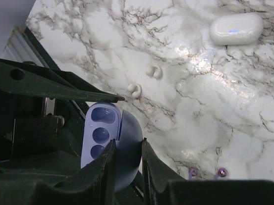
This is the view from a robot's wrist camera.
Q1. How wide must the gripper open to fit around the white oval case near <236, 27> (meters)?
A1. Approx. 0.040 m.

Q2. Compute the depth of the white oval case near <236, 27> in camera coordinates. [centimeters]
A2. Approx. 25.6 cm.

